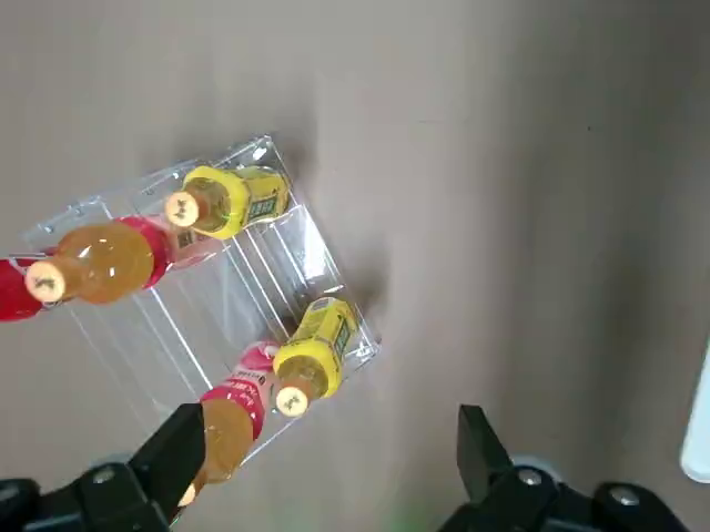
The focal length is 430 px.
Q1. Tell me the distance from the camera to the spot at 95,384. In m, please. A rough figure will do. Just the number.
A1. 0.66

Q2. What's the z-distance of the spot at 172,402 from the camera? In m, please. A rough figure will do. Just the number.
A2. 0.65

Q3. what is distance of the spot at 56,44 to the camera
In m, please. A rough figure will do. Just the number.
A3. 0.55

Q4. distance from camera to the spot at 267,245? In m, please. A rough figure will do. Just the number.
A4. 0.58

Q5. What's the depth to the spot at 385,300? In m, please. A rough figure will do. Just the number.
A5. 0.57

